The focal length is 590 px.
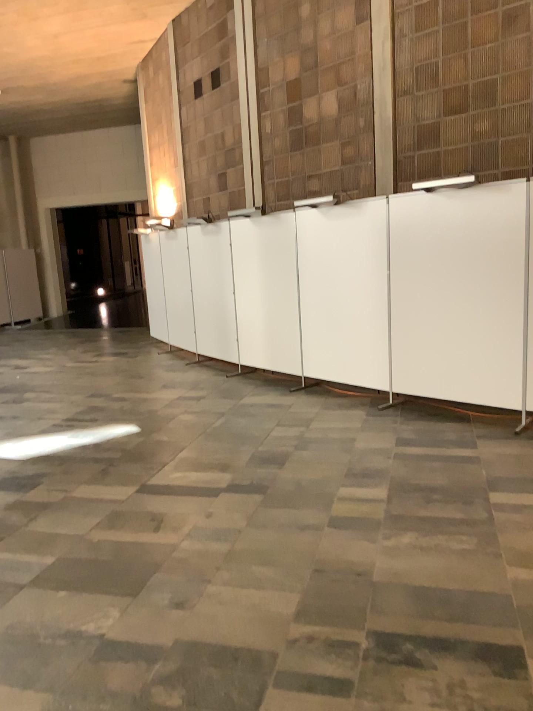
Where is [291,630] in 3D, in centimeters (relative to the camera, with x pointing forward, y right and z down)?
(241, 11, 115)

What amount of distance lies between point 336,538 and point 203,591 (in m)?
0.80

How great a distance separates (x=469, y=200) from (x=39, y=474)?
401 cm

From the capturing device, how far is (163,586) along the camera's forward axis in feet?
9.23

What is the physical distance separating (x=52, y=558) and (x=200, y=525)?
808 millimetres

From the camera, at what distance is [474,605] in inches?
99.3

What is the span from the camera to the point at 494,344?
4.91 meters

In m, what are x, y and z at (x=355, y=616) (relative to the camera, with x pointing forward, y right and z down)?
(2.48, 0.38, 1.13)

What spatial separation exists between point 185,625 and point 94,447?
263cm

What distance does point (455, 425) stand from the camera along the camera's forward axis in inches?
193

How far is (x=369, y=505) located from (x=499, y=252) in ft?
8.00

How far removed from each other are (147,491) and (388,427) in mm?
2088

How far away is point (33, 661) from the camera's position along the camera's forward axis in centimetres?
234

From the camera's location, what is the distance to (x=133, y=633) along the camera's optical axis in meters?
2.47

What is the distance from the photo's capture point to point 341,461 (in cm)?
427

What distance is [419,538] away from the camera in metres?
3.11

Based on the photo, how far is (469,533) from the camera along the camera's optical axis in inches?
124

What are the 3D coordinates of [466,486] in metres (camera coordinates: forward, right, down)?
(3.71, 1.27, 0.87)
